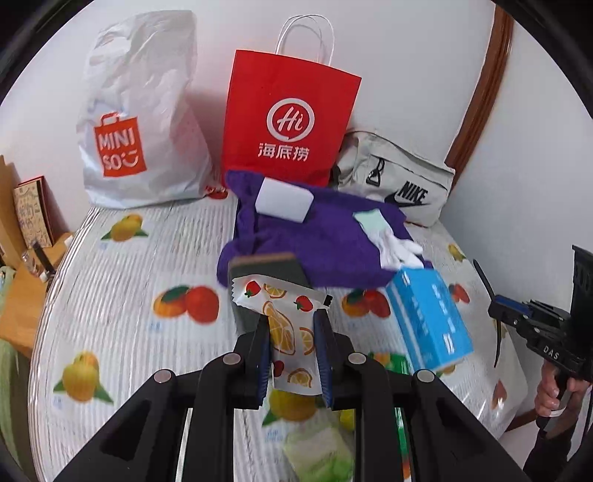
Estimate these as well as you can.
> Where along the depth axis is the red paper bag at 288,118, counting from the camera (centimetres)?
35cm
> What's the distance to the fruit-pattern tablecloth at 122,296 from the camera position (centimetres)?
23cm
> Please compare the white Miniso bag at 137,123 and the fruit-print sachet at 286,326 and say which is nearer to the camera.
the fruit-print sachet
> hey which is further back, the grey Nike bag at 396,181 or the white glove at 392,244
the grey Nike bag
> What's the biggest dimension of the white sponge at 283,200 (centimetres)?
9cm
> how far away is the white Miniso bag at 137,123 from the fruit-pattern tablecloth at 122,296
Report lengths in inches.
9in
